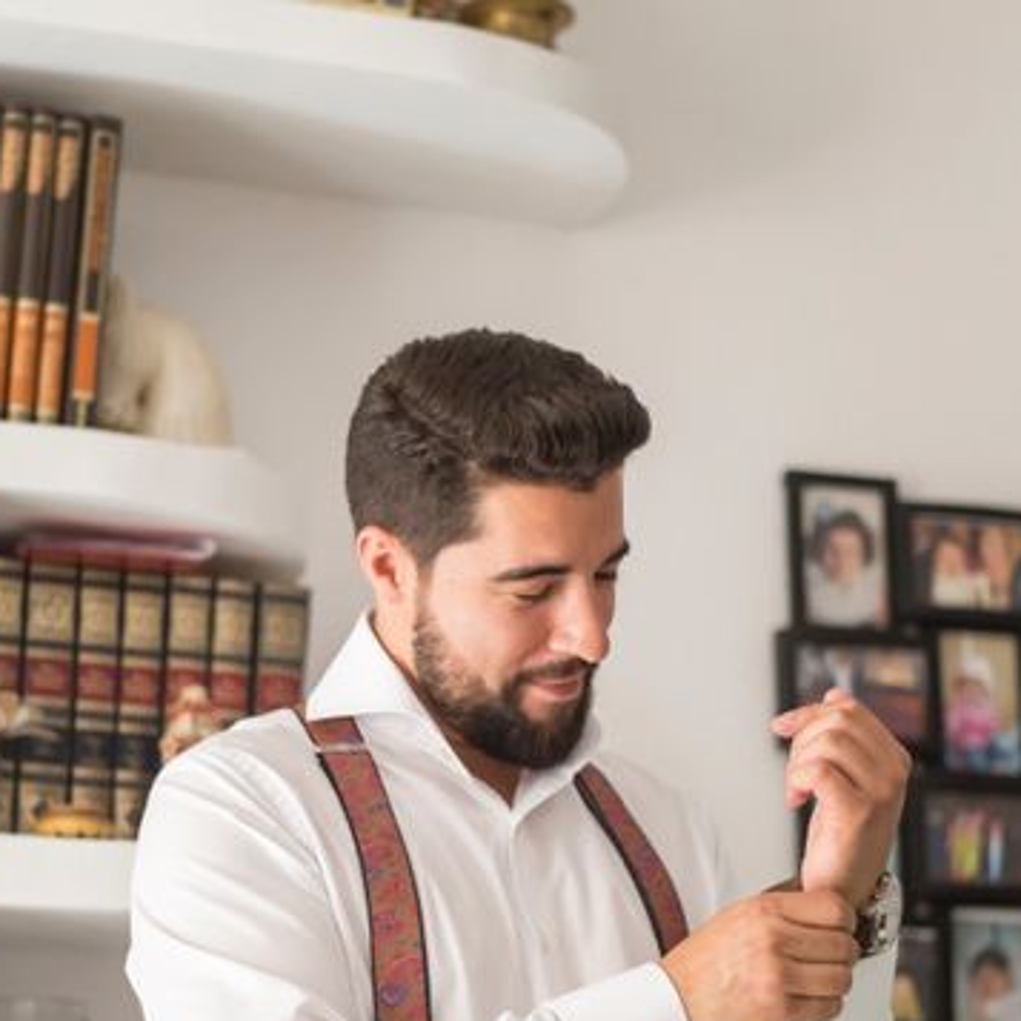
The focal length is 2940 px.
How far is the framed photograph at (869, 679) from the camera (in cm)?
322.1
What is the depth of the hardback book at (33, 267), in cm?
273.6
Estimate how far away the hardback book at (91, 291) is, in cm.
277.3
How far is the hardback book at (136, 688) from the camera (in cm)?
277.3
